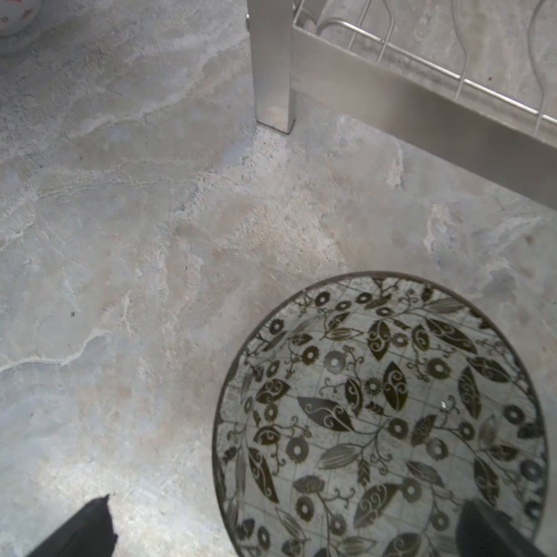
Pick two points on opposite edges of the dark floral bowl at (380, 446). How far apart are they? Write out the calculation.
Actual span ≈ 11.9 cm
Edges: (212, 454), (549, 454)
Span in pixels = 549 - 212 = 337 px
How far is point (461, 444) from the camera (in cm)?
16.1
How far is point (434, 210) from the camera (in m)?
0.200
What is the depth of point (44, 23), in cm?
21.0
